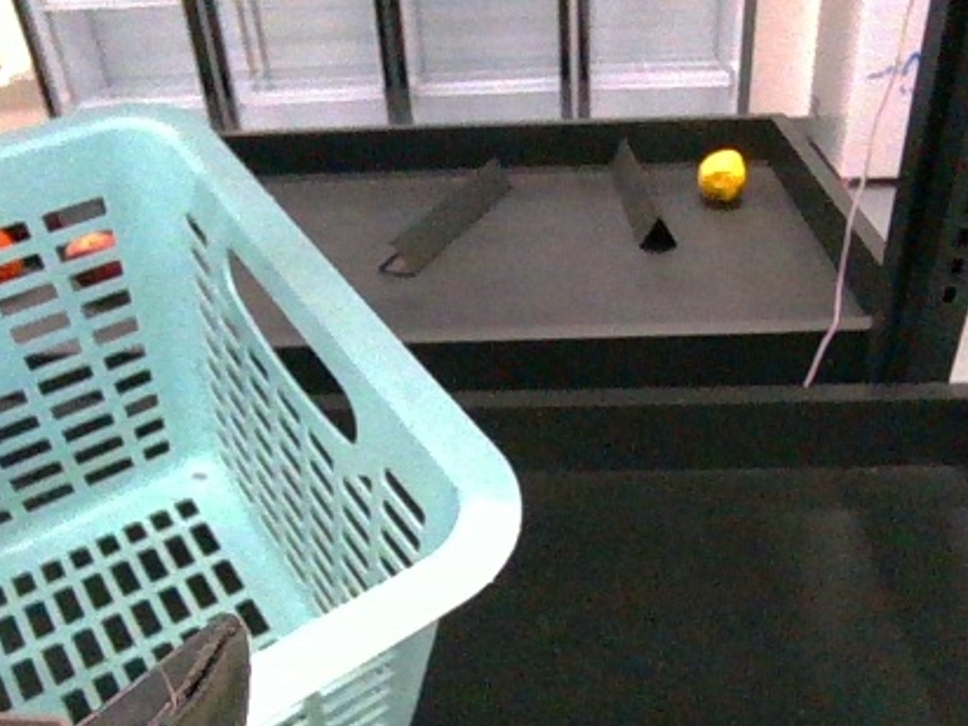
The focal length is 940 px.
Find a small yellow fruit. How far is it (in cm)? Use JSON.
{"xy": [720, 177], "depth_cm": 130.5}
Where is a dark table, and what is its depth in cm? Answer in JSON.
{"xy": [790, 581], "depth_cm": 69.6}
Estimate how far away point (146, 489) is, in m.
0.490
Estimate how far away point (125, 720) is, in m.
0.079
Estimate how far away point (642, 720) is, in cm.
58.5
